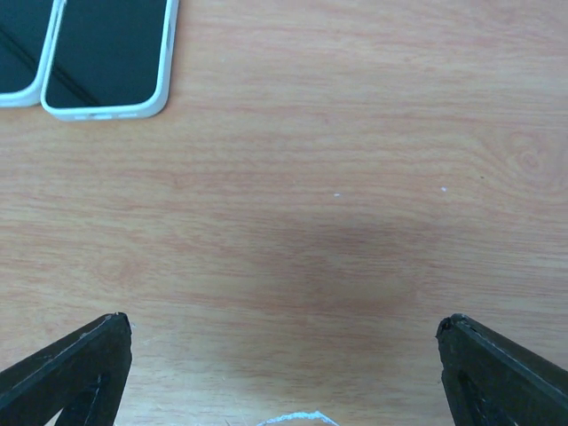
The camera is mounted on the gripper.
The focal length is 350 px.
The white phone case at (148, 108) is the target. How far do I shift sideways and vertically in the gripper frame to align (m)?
left: 0.079 meters, up: 0.037 meters

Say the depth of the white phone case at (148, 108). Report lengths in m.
0.201 meters

